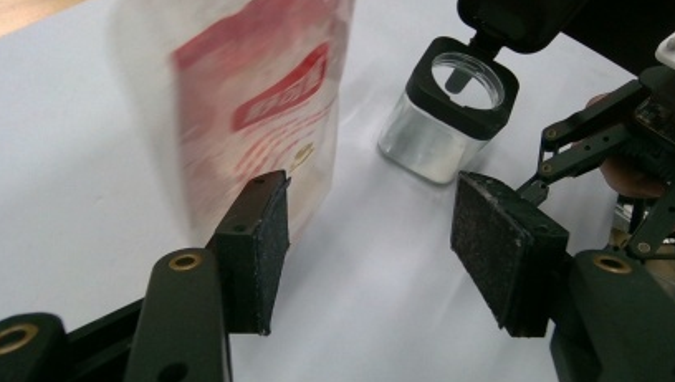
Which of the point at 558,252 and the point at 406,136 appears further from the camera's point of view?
the point at 406,136

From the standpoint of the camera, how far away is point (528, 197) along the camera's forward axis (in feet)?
0.721

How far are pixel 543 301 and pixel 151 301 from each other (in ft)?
0.245

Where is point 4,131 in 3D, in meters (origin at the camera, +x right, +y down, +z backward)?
(-0.229, -0.041, -0.245)

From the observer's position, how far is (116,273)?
0.218 meters

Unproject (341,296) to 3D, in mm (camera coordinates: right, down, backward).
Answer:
(3, 72, -244)

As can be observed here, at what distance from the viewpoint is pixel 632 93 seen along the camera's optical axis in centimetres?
20.3

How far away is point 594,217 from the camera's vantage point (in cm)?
33.4

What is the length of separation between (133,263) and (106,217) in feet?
0.124

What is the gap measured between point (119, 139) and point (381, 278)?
216 mm

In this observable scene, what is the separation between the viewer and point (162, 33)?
32.1 cm

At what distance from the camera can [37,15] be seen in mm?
313

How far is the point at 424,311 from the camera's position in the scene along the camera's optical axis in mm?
253

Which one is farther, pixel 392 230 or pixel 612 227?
pixel 612 227

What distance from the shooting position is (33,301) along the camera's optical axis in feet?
0.660

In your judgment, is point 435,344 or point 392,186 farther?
point 392,186

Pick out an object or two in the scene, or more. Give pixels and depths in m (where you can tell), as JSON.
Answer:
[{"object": "pouch", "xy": [258, 101]}, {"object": "jar", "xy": [447, 119], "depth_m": 0.245}]

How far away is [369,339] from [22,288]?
20.8cm
